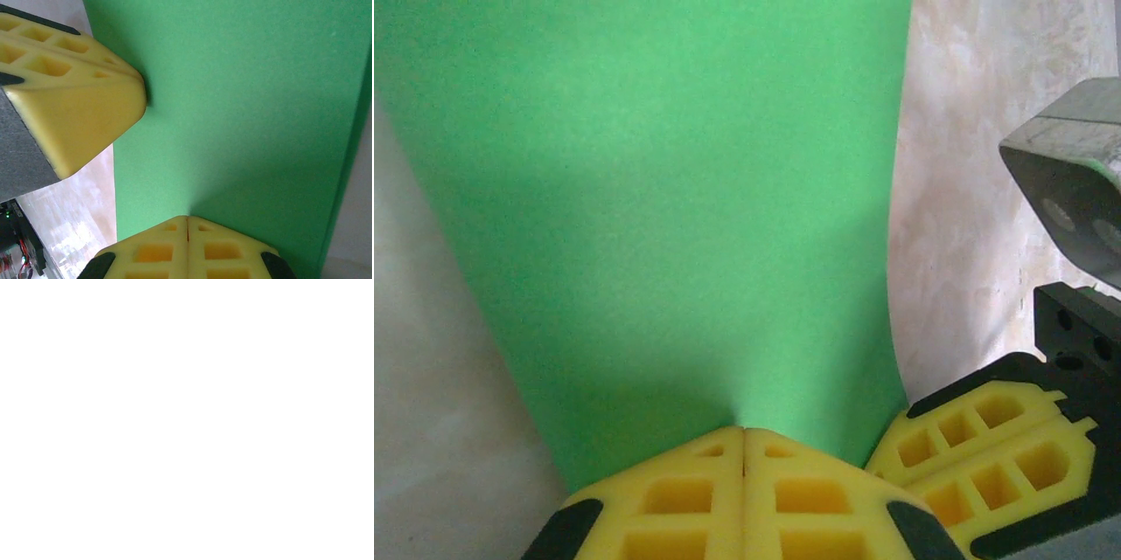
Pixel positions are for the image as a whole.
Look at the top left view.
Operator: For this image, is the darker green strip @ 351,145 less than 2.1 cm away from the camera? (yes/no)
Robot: no
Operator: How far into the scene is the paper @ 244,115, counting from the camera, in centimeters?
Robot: 6.4 cm
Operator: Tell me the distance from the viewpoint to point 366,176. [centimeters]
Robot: 4.9 cm
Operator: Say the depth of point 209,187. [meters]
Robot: 0.080 m
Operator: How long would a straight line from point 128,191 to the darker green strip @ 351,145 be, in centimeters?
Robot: 9.9 cm
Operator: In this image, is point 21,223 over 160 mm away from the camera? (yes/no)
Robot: yes
